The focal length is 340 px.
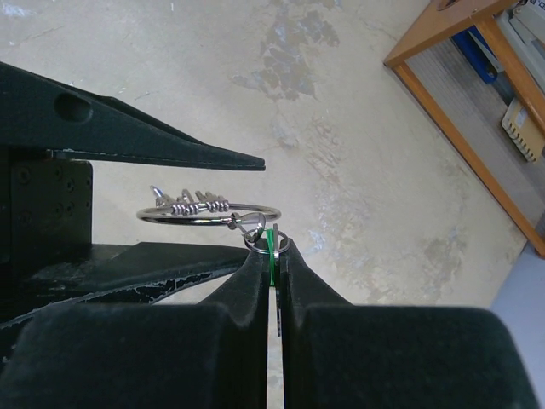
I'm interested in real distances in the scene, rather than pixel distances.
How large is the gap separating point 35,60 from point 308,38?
0.329 meters

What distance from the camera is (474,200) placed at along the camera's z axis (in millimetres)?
573

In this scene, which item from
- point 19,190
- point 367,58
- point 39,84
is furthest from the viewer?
point 367,58

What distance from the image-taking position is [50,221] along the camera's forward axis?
0.128m

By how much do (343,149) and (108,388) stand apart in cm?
47.7

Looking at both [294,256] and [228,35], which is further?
[228,35]

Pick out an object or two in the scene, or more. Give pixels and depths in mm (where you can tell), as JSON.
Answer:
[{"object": "keyring", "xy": [209, 213]}, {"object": "green-headed key", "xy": [272, 260], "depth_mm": 115}]

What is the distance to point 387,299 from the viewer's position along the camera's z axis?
514mm

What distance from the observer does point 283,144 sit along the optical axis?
0.450m

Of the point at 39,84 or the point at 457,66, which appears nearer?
the point at 39,84

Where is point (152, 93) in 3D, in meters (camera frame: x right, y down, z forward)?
(-0.148, -0.137, 0.393)

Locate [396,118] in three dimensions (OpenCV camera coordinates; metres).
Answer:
(0.182, -0.140, 0.514)

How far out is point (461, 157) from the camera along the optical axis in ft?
1.838

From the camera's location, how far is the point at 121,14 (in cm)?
38.0

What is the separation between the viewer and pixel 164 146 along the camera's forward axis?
0.115 m

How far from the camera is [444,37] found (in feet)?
1.297

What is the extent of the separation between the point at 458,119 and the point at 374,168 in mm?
190

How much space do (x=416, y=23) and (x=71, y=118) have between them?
559 millimetres
